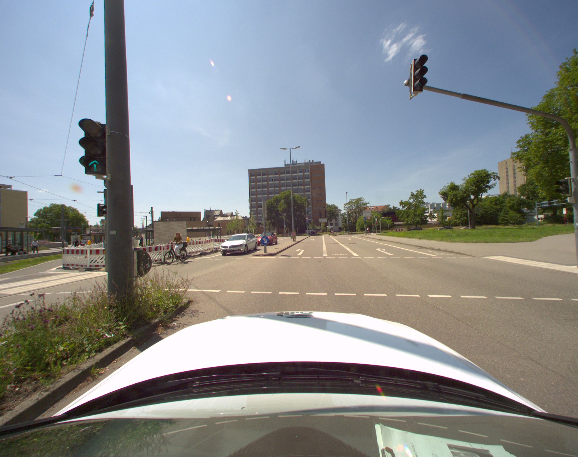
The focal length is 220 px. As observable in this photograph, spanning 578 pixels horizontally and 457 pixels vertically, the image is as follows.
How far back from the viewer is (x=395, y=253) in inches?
546

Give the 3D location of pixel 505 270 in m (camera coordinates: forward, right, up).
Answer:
(7.62, 7.61, -1.46)

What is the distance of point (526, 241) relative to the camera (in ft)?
53.0

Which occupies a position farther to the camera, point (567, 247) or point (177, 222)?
point (177, 222)

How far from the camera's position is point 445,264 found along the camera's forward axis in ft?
30.2

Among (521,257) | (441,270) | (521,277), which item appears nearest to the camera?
(521,277)

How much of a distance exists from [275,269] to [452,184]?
1872 inches

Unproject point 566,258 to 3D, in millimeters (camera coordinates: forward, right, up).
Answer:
(9218, 11850, -1278)

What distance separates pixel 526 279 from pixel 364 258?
19.4ft

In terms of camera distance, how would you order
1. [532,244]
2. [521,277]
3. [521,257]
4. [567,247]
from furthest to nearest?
[532,244] > [567,247] > [521,257] > [521,277]

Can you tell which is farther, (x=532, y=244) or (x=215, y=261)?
(x=532, y=244)

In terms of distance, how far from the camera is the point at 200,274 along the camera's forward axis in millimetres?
8082

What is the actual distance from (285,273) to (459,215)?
3266 inches

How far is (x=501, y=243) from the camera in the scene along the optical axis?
1541 cm

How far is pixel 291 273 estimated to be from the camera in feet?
25.7

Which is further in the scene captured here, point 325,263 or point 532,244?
point 532,244

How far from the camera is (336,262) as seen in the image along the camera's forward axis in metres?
10.2

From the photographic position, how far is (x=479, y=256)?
11.2m

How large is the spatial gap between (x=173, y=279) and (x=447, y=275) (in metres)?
7.82

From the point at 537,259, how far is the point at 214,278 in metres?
13.6

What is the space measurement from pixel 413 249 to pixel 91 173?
691 inches

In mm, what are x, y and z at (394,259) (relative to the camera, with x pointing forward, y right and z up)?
(10915, 5261, -1545)

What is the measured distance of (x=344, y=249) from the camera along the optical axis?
54.5ft
